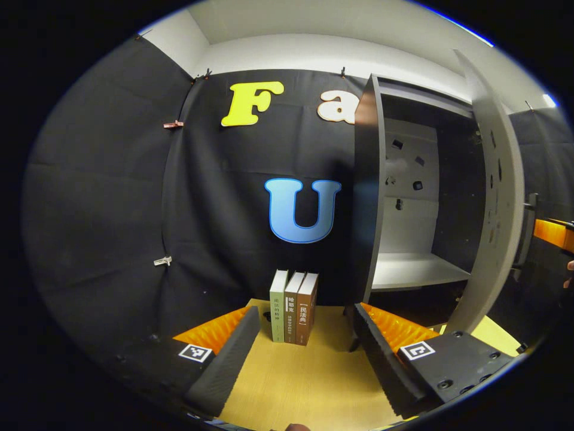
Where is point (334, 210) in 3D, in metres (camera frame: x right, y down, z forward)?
(0.213, -0.026, 0.837)

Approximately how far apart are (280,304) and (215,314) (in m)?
0.591

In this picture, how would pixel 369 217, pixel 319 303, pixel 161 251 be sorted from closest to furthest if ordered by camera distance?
pixel 369 217 < pixel 161 251 < pixel 319 303

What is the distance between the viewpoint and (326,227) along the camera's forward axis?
84.3cm

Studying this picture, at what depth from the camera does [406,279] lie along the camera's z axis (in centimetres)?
41.9

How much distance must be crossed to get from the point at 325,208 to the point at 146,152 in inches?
33.18

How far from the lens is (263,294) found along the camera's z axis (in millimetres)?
880

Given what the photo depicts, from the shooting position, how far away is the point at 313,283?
1.864ft

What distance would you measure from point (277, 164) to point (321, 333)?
0.824 metres

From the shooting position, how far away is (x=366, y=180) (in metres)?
0.509

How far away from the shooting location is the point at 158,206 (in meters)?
0.708

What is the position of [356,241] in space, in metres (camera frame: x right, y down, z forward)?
(0.228, 0.098, 0.597)

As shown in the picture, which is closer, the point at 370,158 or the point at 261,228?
the point at 370,158

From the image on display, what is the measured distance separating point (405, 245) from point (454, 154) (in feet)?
1.557

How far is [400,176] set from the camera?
655mm

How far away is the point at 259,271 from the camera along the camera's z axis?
0.862 meters

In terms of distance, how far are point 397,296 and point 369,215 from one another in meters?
0.468

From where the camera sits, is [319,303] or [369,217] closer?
[369,217]

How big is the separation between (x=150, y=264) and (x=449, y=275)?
3.584 feet

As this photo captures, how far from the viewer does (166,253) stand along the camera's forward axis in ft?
2.414

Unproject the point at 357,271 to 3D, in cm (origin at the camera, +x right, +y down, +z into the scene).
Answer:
(21.6, 19.8, 54.2)

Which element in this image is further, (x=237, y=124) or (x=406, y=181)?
(x=237, y=124)

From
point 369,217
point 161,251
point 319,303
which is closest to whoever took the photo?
point 369,217
